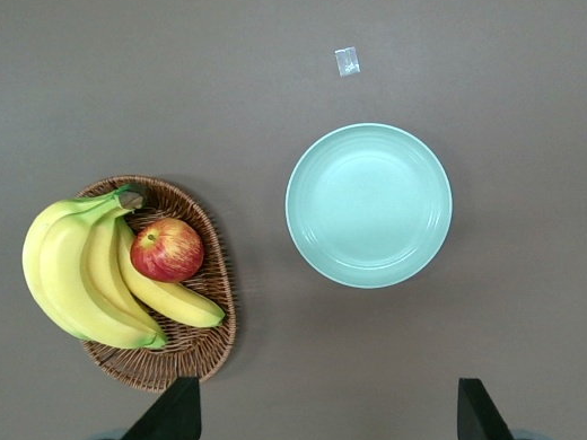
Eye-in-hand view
displacement to the plate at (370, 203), fingertip origin, gripper axes Right by 1.0 inches, up by 2.1 inches and forward by 14.8 inches.
How far does the small pale scrap lie from the point of view of this shot? 20.0 inches.
in gripper frame, up/down to the small pale scrap? Up by 8.6 inches.
